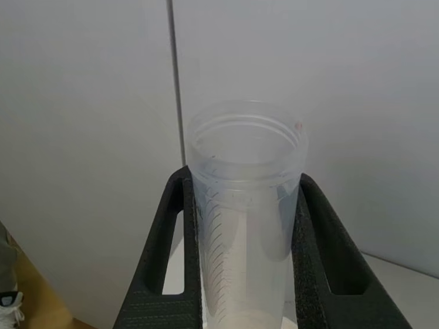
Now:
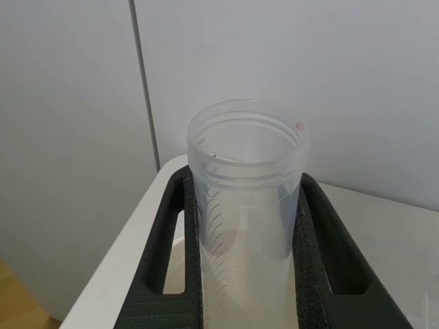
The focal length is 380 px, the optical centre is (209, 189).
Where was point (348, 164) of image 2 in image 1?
[359, 230]
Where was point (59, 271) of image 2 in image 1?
[88, 281]
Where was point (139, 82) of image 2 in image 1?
[181, 148]
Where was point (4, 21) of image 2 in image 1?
[67, 88]
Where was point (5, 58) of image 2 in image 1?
[64, 115]
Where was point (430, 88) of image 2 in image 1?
[431, 183]
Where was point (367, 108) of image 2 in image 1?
[377, 190]
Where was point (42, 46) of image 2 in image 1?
[98, 110]
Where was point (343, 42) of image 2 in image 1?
[359, 141]
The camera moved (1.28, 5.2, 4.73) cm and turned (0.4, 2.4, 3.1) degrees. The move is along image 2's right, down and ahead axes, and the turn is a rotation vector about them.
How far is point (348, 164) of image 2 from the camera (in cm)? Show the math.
Match in image 1: (359, 230)
Lens distortion: small
Without the rotation = (359, 230) rotated by (-0.4, -2.4, -3.1) degrees = (343, 224)
Shift in y = 224 − 164 = 60 px
Pixels from centre = 224 − 189 = 35 px
Depth = (focal length × move down − pixels from centre × move ahead) ÷ shift = (380 × 5.2 − 35 × 4.73) ÷ 60 = (1976 − 165.55) ÷ 60 = 1810.45 ÷ 60 = 30.2 cm
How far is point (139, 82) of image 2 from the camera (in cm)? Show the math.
Match in image 1: (181, 148)
Lens distortion: small
Without the rotation = (181, 148) rotated by (-0.4, -2.4, -3.1) degrees = (163, 153)
Shift in y = 153 − 82 = 71 px
Pixels from centre = 153 − 189 = -36 px
Depth = (focal length × move down − pixels from centre × move ahead) ÷ shift = (380 × 5.2 − (-36) × 4.73) ÷ 71 = (1976 − (-170.28)) ÷ 71 = 2146.28 ÷ 71 = 30.2 cm
